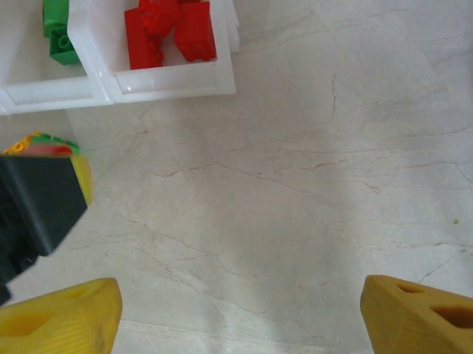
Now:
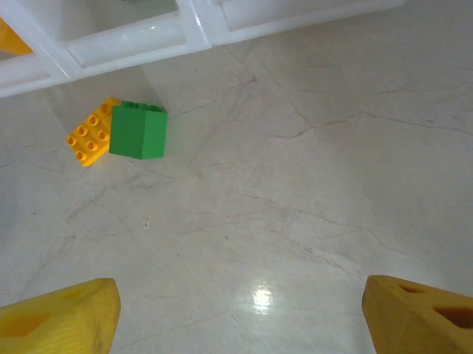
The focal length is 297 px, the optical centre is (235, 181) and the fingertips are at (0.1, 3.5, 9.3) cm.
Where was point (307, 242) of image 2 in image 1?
[168, 263]
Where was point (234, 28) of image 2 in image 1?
[126, 92]
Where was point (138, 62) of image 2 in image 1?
[59, 107]
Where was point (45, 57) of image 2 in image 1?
out of view
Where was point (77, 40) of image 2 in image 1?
[14, 85]
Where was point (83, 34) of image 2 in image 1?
[19, 81]
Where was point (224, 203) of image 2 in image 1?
[109, 225]
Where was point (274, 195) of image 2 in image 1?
[148, 221]
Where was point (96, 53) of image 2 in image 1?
[27, 96]
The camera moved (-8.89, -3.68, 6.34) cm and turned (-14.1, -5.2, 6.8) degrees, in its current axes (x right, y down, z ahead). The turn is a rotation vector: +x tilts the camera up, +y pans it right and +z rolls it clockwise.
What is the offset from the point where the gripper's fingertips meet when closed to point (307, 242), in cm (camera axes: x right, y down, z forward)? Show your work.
In image 1: (168, 263)
Lens distortion: small
With the camera's turn undone = (168, 263) rotated by (14.1, 5.2, -6.8) degrees = (203, 193)
Parallax in x = 203 − 307 = -104 px
Pixels from centre = 203 − 235 = -32 px
Depth = (focal length × move right − pixels from centre × move ahead) / parallax = (297 × (-8.89) − (-32) × 6.34) / (-104) = (-2640.33 − (-202.88)) / (-104) = -2437.45 / (-104) = 23.4 cm
Right of the camera = (x − centre x) × depth / focal length = (307 − 235) × 23.4 / 297 = 5.7 cm
Down from the camera = (y − centre y) × depth / focal length = (242 − 181) × 23.4 / 297 = 4.8 cm
Offset = (right, down, depth) − fingertips = (5.7, 4.8, 23.4) − (0.1, 3.5, 9.3) = (5.6, 1.3, 14.1) cm
Between the fingers? no
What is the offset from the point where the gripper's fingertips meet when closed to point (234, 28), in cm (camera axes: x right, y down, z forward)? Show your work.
In image 1: (126, 92)
Lens distortion: small
With the camera's turn undone = (126, 92) rotated by (14.1, 5.2, -6.8) degrees = (131, 23)
Parallax in x = 131 − 234 = -103 px
Pixels from centre = 131 − 235 = -104 px
Depth = (focal length × move right − pixels from centre × move ahead) / parallax = (297 × (-8.89) − (-104) × 6.34) / (-103) = (-2640.33 − (-659.36)) / (-103) = -1980.97 / (-103) = 19.2 cm
Right of the camera = (x − centre x) × depth / focal length = (234 − 235) × 19.2 / 297 = -0.1 cm
Down from the camera = (y − centre y) × depth / focal length = (28 − 181) × 19.2 / 297 = -9.9 cm
Offset = (right, down, depth) − fingertips = (-0.1, -9.9, 19.2) − (0.1, 3.5, 9.3) = (-0.2, -13.4, 9.9) cm
Between the fingers? no
